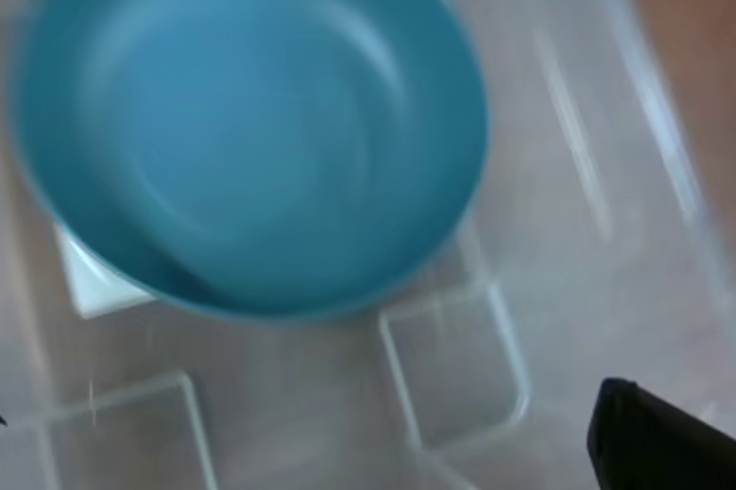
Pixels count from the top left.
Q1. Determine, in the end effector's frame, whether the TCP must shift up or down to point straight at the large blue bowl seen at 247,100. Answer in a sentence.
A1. To aim directly at the large blue bowl seen at 247,100, the end effector must shift, in its own frame, down.

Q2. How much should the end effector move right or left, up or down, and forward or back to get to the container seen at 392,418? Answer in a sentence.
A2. 1.9 inches to the right, 6.6 inches down and 6.3 inches forward to get there.

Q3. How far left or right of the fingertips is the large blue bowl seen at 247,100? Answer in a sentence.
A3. That's 1.0 inches to the left.

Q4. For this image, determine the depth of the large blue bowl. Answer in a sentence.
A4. I'd say 12.0 inches.

